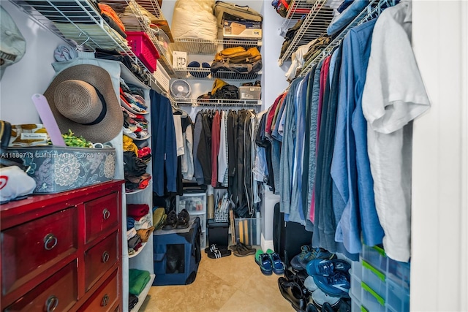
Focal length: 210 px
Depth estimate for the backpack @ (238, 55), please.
183.1 centimeters

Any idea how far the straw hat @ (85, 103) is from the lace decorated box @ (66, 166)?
31.9 centimeters

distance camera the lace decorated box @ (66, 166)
76.3 centimeters

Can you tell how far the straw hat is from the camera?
92.5 centimeters

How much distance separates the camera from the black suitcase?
158.7 centimeters

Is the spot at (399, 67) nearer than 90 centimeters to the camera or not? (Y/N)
Y

